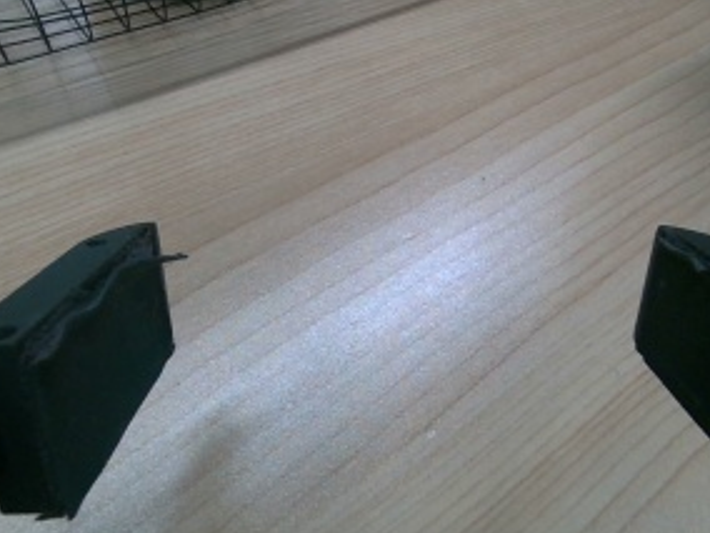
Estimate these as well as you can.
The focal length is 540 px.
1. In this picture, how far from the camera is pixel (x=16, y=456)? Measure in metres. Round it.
Roughly 0.07 metres from the viewpoint.
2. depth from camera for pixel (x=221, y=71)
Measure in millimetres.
It's about 190 millimetres away.
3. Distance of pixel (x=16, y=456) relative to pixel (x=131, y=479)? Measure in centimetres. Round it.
6 centimetres
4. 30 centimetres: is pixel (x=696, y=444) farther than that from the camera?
no
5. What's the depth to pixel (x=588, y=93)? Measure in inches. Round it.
Estimated at 8 inches.
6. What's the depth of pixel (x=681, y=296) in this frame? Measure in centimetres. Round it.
Depth: 8 centimetres.
